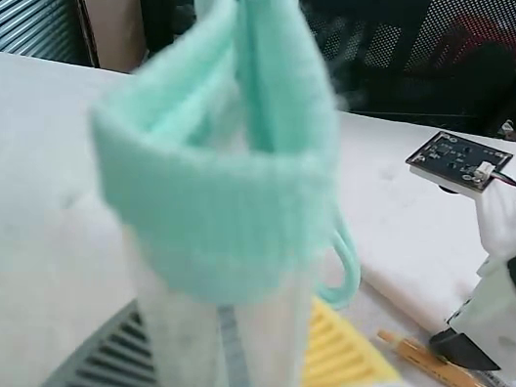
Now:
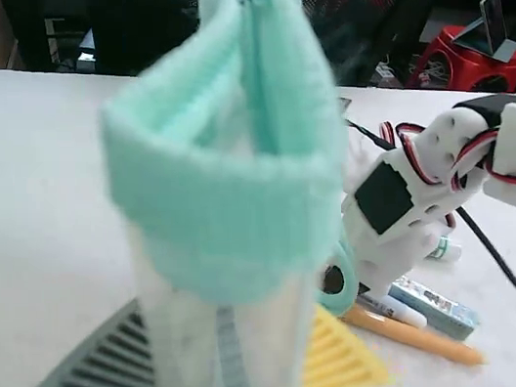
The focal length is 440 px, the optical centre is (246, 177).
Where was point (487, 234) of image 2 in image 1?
out of view
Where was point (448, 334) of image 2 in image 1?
out of view
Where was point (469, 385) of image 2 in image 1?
out of view
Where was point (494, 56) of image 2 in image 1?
out of view
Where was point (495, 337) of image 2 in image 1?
out of view
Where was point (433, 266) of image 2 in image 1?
out of view
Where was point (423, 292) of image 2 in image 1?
out of view
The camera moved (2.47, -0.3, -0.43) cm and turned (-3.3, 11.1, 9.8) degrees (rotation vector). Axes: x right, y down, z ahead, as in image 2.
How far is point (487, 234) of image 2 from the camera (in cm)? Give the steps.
Match in image 1: out of view, so can't triangulate
Depth: about 37.7 cm
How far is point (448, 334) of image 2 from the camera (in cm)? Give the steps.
Match in image 1: out of view, so can't triangulate
Depth: about 29.5 cm
